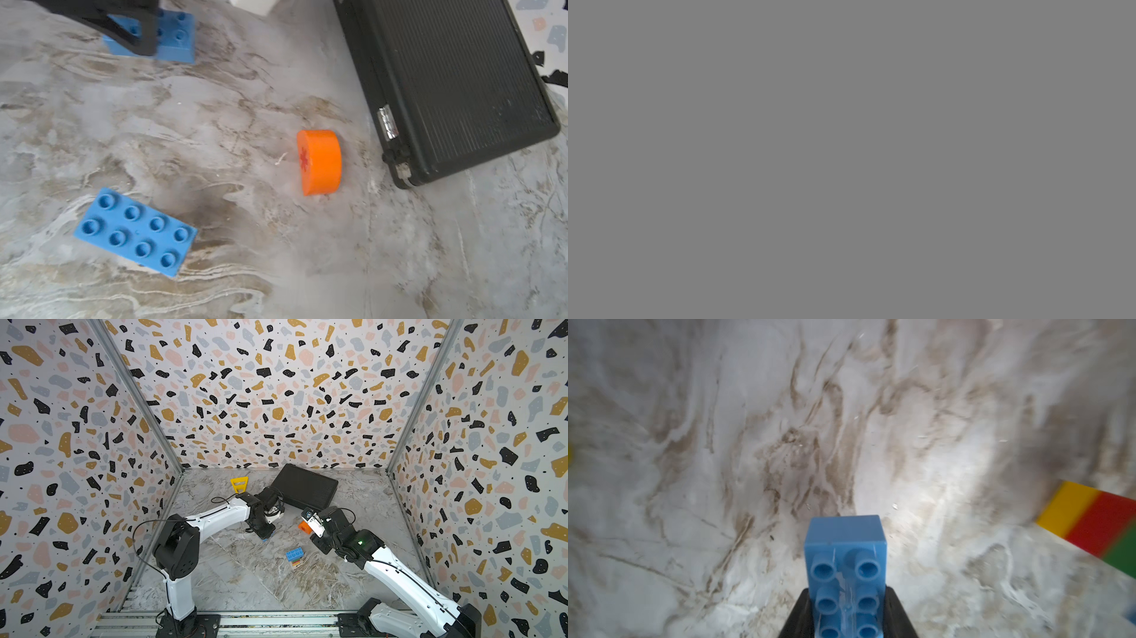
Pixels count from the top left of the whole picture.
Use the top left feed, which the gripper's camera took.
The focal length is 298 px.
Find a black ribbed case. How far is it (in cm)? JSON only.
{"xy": [441, 45], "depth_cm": 32.4}
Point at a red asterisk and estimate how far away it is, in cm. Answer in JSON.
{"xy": [305, 161], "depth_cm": 29.5}
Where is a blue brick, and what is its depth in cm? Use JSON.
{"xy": [135, 231], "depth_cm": 18.9}
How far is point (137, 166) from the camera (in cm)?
26.7
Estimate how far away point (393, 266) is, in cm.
32.2
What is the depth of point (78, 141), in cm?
25.7
